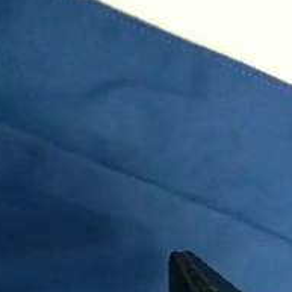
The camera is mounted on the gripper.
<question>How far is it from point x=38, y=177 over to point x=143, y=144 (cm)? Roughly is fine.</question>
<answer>approx. 3 cm</answer>
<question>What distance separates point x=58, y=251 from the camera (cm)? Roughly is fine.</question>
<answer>approx. 16 cm</answer>
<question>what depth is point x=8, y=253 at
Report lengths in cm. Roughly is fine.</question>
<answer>approx. 16 cm</answer>
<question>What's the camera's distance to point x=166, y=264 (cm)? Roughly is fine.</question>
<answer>approx. 17 cm</answer>
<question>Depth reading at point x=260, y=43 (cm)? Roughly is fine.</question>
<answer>approx. 18 cm</answer>
